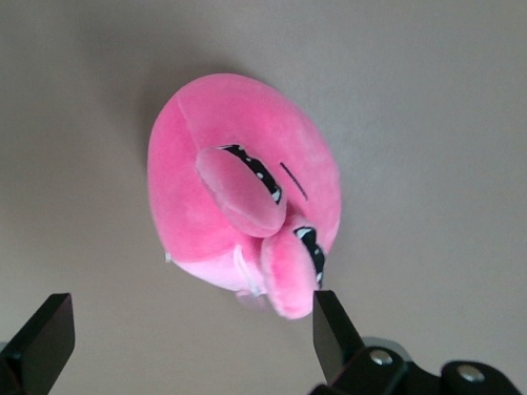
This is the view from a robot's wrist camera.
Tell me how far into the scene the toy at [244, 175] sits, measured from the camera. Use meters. I'd say 0.229 m.
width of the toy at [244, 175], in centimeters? Roughly 16.7 cm.
